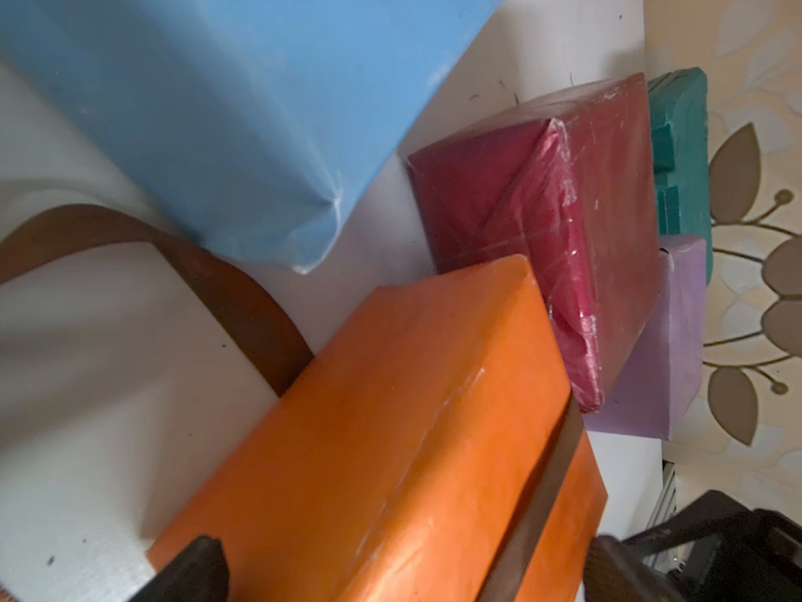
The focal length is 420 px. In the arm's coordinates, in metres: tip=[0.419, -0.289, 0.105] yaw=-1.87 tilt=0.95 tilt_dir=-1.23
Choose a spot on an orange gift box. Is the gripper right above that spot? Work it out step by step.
Orange gift box: at (401, 510)
Where the gripper would land: (402, 555)
Offset right in the image: about 0.001 m
Offset up in the image: about 0.009 m
Image right, in the arm's axes = (cos(yaw), sin(yaw)) = (cos(-1.87), sin(-1.87)) = (-0.295, -0.956)
Image up, in the arm's axes = (-sin(yaw), cos(yaw)) = (0.956, -0.295)
Move = offset right * image right + offset up * image up = 0.001 * (-0.295, -0.956) + 0.009 * (0.956, -0.295) = (0.008, -0.004) m
Goal = tip + move = (0.419, -0.289) + (0.008, -0.004) = (0.427, -0.293) m
Distance to move = sqrt(0.008^2 + (-0.004)^2) = 0.009 m
Lined up (within 0.02 m)? 0.009 < 0.02, so yes
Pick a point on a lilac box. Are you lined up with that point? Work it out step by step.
Lilac box: at (656, 387)
Where the gripper would land: (402, 555)
Offset right in the image: about 0.268 m
Offset up in the image: about 0.013 m
Image right, in the arm's axes = (cos(yaw), sin(yaw)) = (cos(-1.87), sin(-1.87)) = (-0.295, -0.956)
Image up, in the arm's axes = (-sin(yaw), cos(yaw)) = (0.956, -0.295)
Move = offset right * image right + offset up * image up = 0.268 * (-0.295, -0.956) + 0.013 * (0.956, -0.295) = (-0.067, -0.260) m
Goal = tip + move = (0.419, -0.289) + (-0.067, -0.260) = (0.352, -0.549) m
Distance to move = sqrt((-0.067)^2 + (-0.260)^2) = 0.268 m
Lined up (within 0.02 m)? 0.268 >= 0.02, so no
